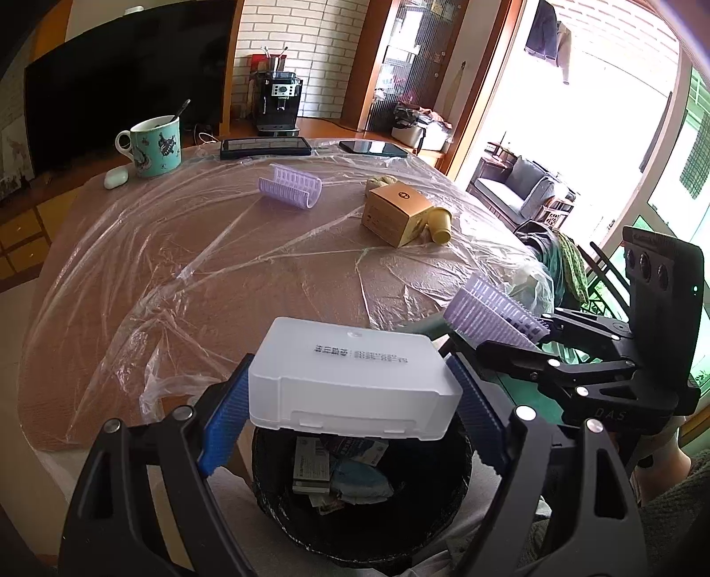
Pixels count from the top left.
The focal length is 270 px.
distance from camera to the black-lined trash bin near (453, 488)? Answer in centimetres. 22.7
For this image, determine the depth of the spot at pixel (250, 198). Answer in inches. 12.2
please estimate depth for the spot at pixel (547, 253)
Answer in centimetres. 77.5
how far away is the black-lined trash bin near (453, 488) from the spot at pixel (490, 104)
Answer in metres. 2.013
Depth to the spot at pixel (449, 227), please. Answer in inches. 12.5
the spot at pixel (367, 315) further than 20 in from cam no
